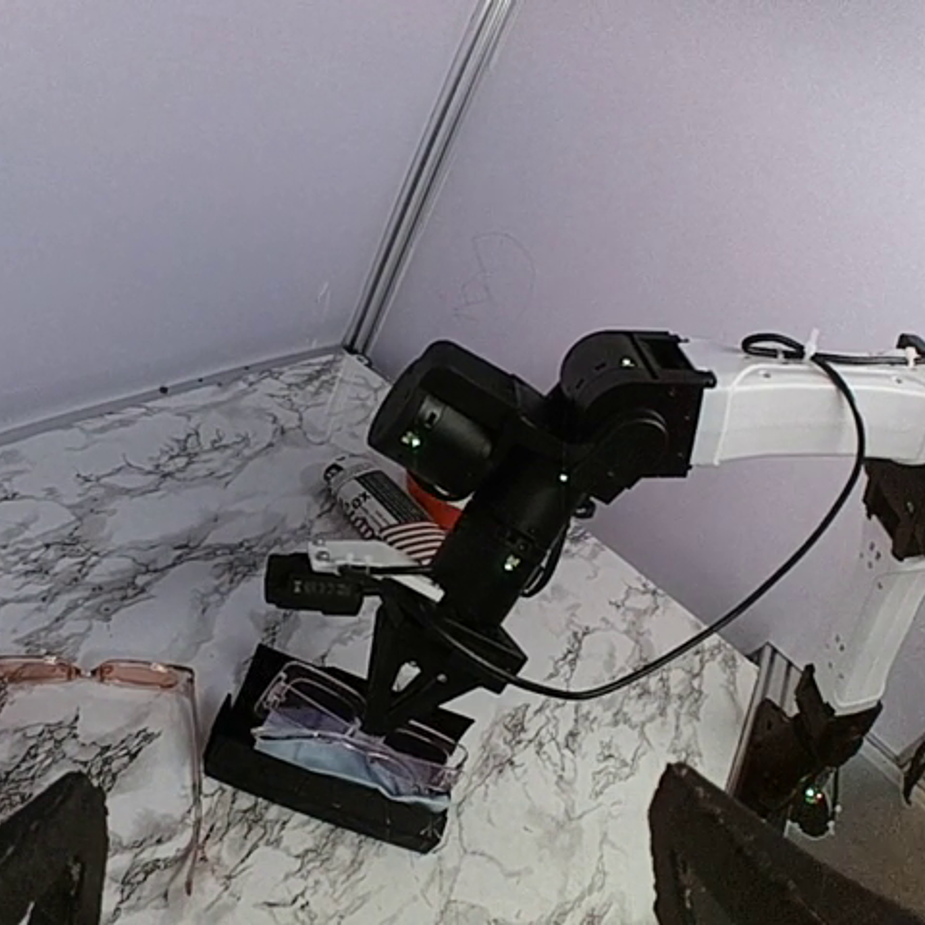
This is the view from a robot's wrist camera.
(1) What is the distance between the camera and the black case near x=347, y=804?
Solution: About 0.381 meters.
(2) Which way, and how far, should the hand shift sideways to be centered on the black case?
Solution: Left: 0.016 meters.
